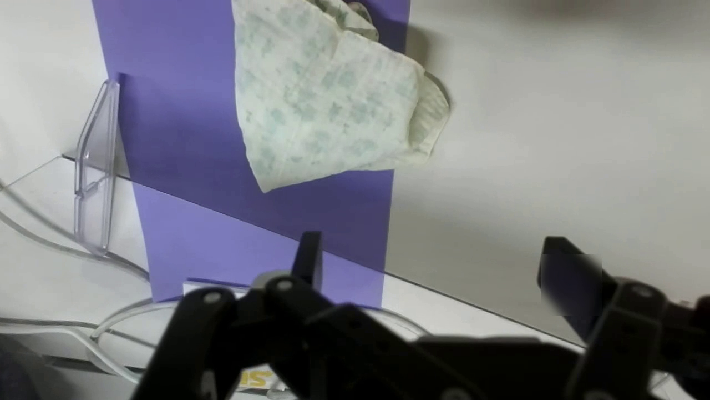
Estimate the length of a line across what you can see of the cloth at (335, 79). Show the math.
Real size ≈ 14.6 cm
Edge pixels: (236, 98), (418, 64)
Apparent size = √((418 − 236)² + (98 − 64)²) = 185 px
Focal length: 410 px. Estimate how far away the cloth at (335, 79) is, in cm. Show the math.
Distance = focal length × real size / apparent size = 410 × 14.6 / 185 = 32.4 cm
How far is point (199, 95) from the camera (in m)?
0.362
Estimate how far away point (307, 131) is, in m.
0.321
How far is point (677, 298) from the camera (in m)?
0.444
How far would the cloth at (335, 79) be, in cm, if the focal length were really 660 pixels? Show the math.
Distance = focal length × real size / apparent size = 660 × 14.6 / 185 = 52.1 cm
